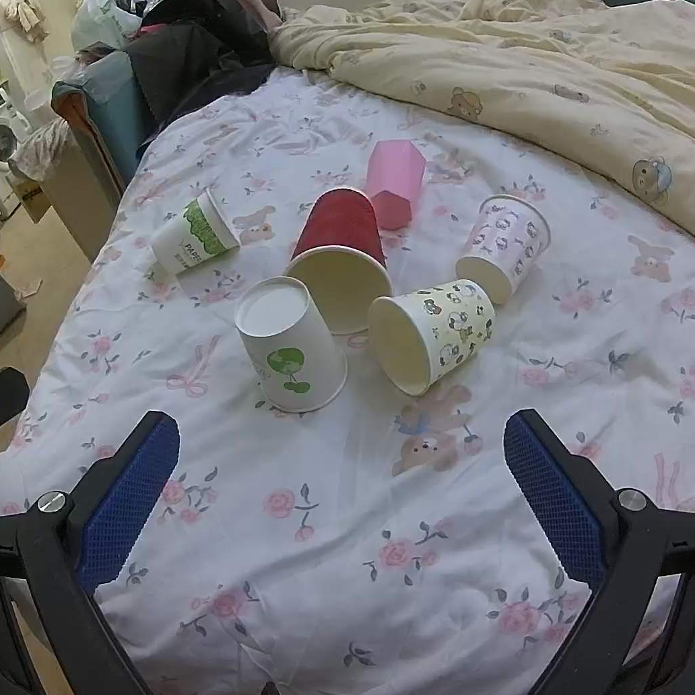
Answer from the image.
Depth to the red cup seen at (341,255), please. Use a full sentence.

In this image, the depth of the red cup seen at (341,255) is roughly 11.7 in.

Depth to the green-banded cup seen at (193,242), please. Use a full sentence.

In this image, the depth of the green-banded cup seen at (193,242) is roughly 15.9 in.

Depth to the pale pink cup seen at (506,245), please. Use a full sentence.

In this image, the depth of the pale pink cup seen at (506,245) is roughly 12.1 in.

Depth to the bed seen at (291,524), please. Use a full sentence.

In this image, the depth of the bed seen at (291,524) is roughly 9.3 in.

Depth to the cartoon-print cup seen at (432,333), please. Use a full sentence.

In this image, the depth of the cartoon-print cup seen at (432,333) is roughly 10.0 in.

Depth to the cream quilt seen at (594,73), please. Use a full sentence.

In this image, the depth of the cream quilt seen at (594,73) is roughly 19.2 in.

